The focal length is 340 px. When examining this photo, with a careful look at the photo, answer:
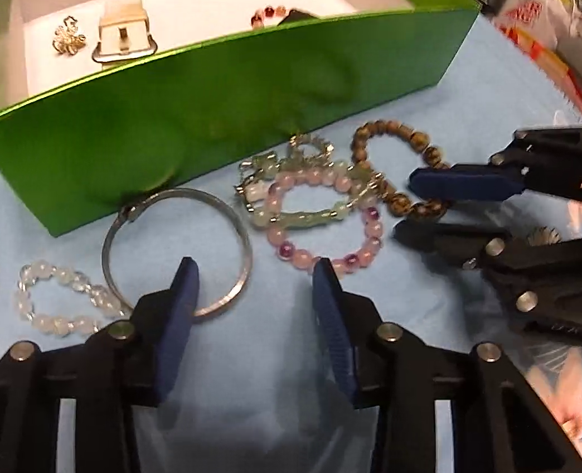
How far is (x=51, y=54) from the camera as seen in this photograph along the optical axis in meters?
0.160

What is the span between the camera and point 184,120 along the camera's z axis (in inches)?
4.40

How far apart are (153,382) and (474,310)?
0.488 ft

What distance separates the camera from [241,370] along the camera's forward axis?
0.121 m

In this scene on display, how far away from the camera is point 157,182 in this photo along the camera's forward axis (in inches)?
5.27

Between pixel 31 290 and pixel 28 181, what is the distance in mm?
51

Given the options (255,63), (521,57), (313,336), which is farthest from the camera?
(521,57)

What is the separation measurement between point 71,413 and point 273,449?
0.076m

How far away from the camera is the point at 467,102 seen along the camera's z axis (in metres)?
0.228

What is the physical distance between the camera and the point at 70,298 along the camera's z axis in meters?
0.114

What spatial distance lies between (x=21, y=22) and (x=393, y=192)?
11.08 inches

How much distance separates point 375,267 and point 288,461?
3.56 inches

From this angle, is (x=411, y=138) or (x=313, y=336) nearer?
(x=313, y=336)

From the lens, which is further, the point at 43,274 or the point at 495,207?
the point at 495,207

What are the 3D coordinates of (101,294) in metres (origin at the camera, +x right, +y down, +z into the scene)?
(-0.073, 0.025, 0.119)

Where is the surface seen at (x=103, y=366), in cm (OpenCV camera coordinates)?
(-4.0, 3.1, 6.4)

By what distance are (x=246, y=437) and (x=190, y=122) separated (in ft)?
0.387

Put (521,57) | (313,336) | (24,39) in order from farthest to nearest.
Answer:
(521,57), (24,39), (313,336)

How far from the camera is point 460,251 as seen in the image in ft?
0.434

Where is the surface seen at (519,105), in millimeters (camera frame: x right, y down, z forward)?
(221, -110, 255)

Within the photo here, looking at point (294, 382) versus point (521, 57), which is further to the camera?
point (521, 57)

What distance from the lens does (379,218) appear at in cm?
16.2

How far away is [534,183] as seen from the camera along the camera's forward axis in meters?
0.139
